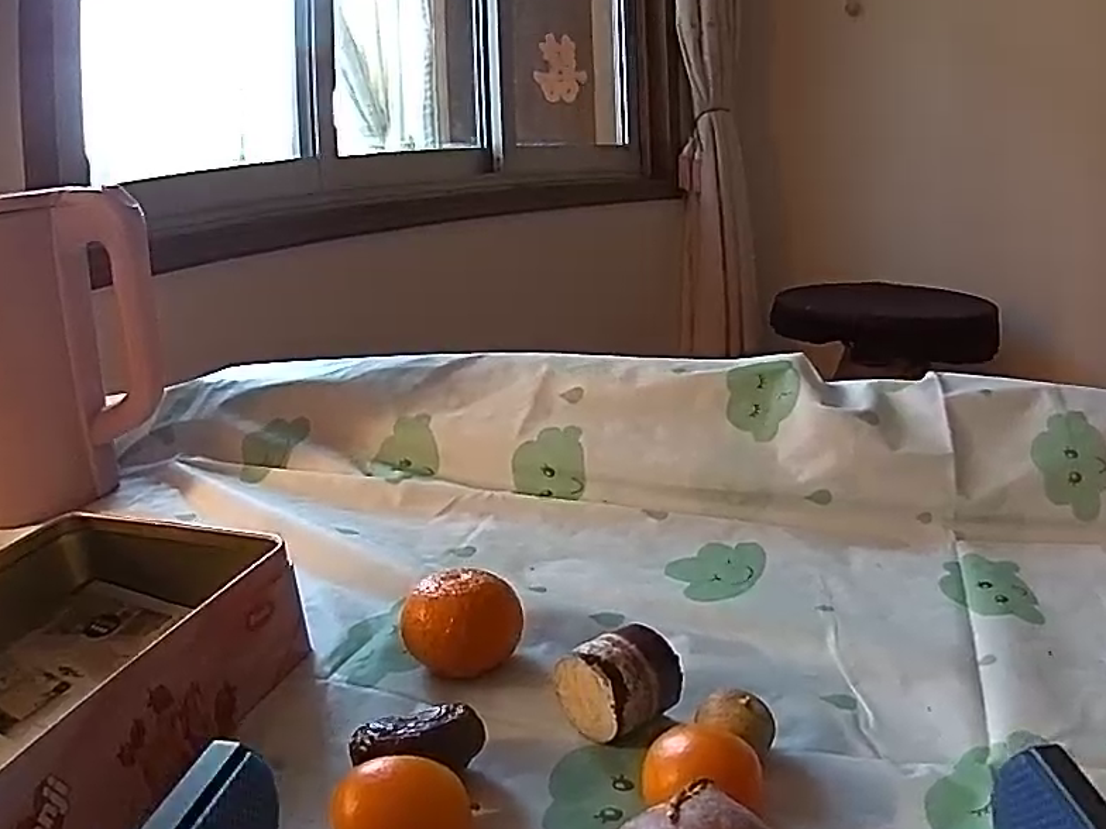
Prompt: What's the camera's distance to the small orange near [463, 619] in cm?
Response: 30.6

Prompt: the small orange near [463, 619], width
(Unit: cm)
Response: 4.6

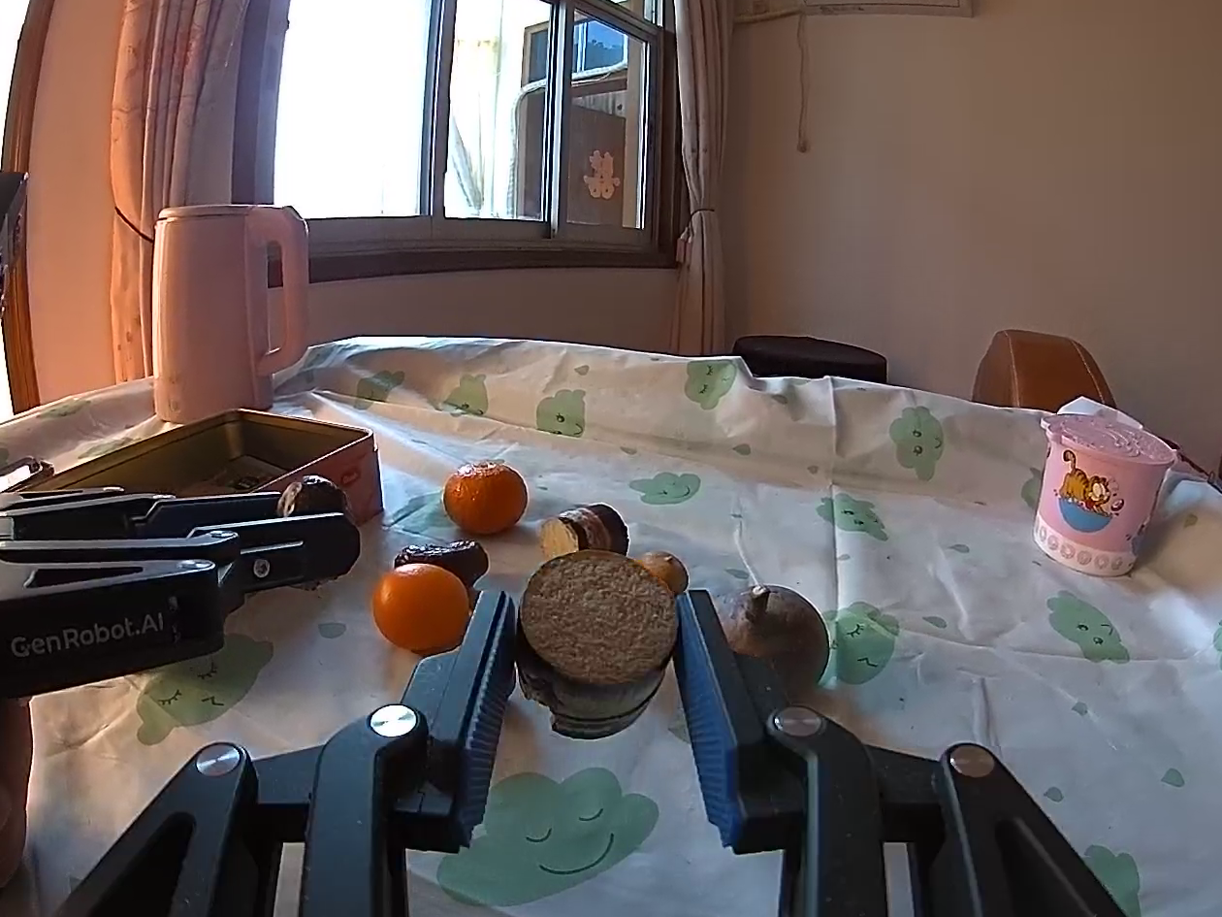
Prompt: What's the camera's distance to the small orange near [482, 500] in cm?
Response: 31.1

